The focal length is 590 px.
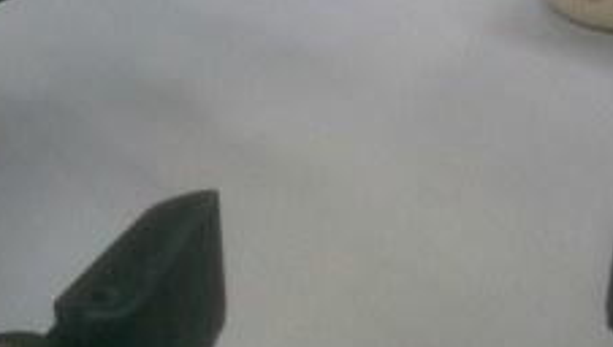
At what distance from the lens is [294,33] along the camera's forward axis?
349 millimetres

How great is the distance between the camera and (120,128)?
1.046ft

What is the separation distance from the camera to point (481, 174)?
23.1cm

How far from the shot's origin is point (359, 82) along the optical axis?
29.7 cm

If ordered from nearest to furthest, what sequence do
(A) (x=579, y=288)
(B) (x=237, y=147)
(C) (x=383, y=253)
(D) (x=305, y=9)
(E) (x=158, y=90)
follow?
(A) (x=579, y=288) → (C) (x=383, y=253) → (B) (x=237, y=147) → (E) (x=158, y=90) → (D) (x=305, y=9)

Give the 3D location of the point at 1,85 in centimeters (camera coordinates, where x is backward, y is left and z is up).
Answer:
(-38.7, 18.9, 5.5)

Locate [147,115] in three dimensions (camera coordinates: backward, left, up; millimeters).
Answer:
(-321, 83, 31)

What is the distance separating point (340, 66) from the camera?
312 mm

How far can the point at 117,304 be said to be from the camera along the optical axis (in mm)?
69

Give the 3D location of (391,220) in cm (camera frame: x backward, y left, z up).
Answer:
(-22.5, -3.3, -1.8)

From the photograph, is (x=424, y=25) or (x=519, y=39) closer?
(x=519, y=39)

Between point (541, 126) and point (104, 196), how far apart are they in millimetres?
198

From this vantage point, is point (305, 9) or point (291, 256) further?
point (305, 9)

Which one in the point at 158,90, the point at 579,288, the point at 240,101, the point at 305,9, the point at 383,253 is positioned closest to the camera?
the point at 579,288

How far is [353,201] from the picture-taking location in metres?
0.237

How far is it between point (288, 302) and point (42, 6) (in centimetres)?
36.2

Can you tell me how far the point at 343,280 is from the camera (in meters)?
0.210

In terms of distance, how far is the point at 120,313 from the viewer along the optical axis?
67 mm

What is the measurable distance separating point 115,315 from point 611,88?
0.245 meters

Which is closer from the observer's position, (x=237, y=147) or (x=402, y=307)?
(x=402, y=307)

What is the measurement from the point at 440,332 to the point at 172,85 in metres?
0.218

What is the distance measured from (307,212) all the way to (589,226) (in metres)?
0.107

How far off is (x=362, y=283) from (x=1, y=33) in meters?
0.363
